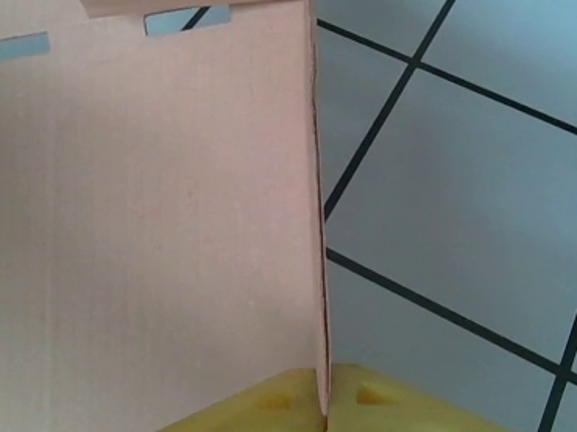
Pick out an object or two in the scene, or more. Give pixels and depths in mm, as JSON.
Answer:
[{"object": "paper box", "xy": [123, 200], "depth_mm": 131}]

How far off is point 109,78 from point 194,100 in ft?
0.070

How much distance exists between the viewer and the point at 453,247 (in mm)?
231

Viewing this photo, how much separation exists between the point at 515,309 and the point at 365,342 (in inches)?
2.20

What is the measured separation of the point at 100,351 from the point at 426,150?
0.535 ft

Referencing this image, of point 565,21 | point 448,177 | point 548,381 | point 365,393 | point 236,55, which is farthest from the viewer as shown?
point 565,21

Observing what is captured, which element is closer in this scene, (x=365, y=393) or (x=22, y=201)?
(x=365, y=393)

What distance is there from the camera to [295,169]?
0.391 feet

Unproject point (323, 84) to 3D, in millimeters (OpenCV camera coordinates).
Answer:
(15, -57, 265)

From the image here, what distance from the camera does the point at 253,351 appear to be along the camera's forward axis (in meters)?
0.119

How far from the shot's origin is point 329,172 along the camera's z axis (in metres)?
0.246

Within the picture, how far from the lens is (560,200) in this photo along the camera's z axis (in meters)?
0.240

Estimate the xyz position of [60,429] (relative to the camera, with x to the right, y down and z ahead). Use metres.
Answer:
(-0.047, 0.044, 0.130)

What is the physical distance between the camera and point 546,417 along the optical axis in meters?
0.205

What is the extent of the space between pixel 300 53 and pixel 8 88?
0.070 meters

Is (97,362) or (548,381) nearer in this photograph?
(97,362)

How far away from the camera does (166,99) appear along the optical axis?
5.10 inches

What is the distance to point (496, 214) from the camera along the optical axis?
238mm
